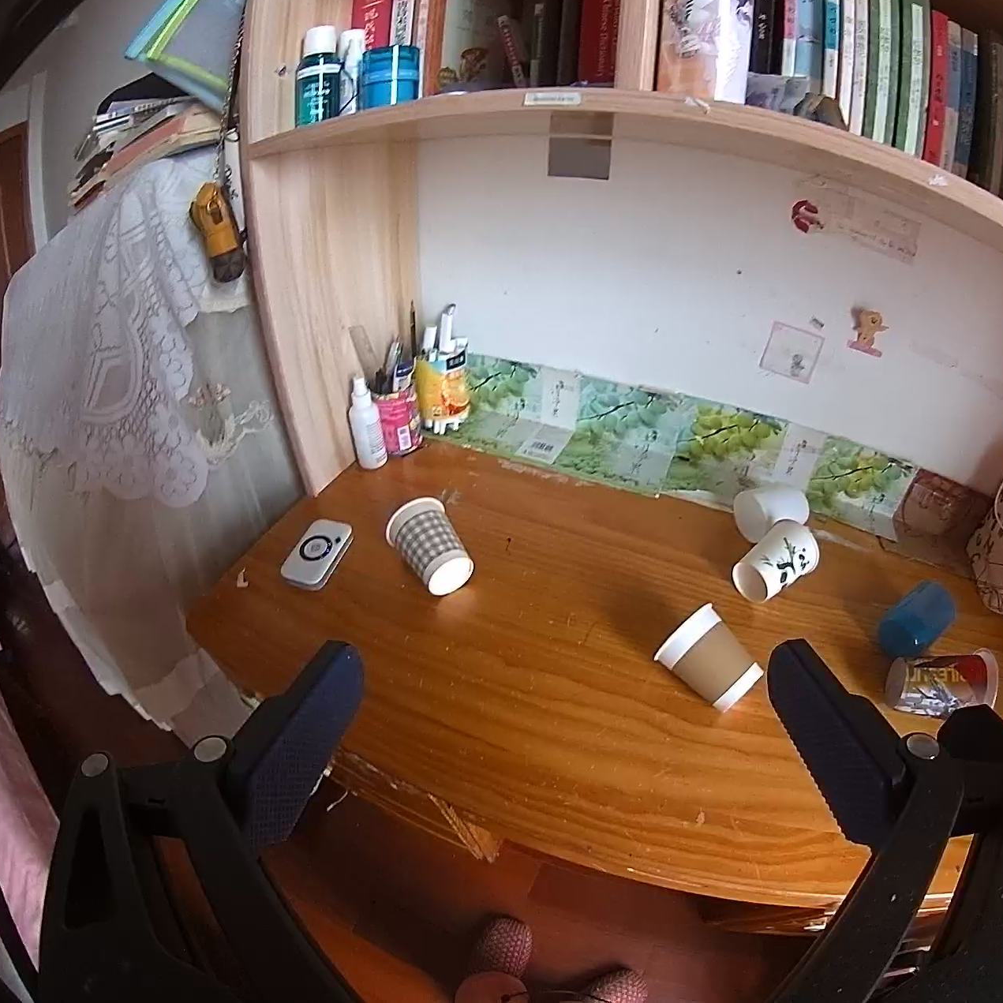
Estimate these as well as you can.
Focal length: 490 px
### closer to camera: the printed cup at <943, 682> or the blue cup at <915, 619>?
the printed cup

### closer to camera: the grey checked cup at <431, 545> or the wooden desk?
the wooden desk

### closer to camera: the brown paper cup at <708, 657> or the spray bottle?
the brown paper cup

### closer to camera: the white cup at <771, 510> or the bookshelf?
the bookshelf

### Distance of the panda cup at <775, 563> from the lens (inches)?
18.8 inches

